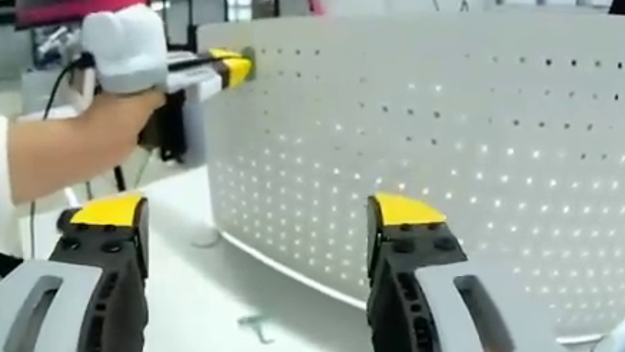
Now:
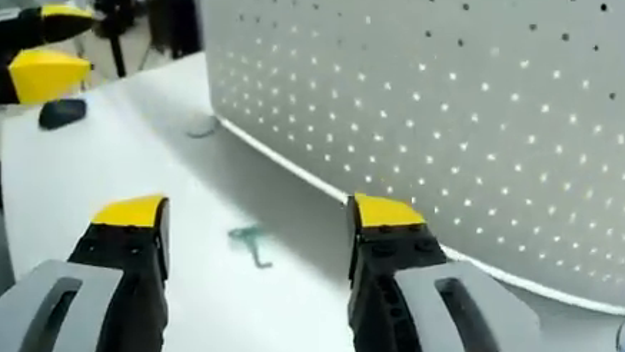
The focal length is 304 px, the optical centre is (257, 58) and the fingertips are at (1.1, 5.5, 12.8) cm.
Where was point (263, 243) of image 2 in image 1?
[266, 327]
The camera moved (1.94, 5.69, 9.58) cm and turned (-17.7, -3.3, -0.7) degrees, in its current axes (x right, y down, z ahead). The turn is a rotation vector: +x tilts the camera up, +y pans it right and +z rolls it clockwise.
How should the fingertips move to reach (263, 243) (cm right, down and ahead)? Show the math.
Match in image 1: (266, 327)
Lens distortion: too large to triangulate
Depth: about 25.7 cm
Right of the camera: about 0.6 cm
Down from the camera: about 18.1 cm
Offset = (right, down, depth) - fingertips = (0.6, 18.1, 25.7) - (1.1, 5.5, 12.8) = (-0.5, 12.6, 12.9) cm
Is that point where the fingertips would close? no
